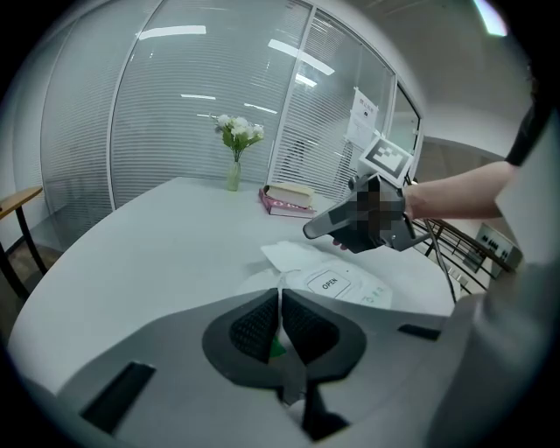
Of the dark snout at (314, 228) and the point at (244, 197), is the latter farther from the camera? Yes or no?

yes

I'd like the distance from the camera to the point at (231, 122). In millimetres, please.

It's roughly 387 millimetres from the lens.

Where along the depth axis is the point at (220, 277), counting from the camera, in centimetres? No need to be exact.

The point at (220, 277) sits about 15 centimetres away.

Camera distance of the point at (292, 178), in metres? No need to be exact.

Maybe 0.90 metres.

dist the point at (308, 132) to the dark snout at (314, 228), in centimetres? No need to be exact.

That's roughly 88 centimetres.

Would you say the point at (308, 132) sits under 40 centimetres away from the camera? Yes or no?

no

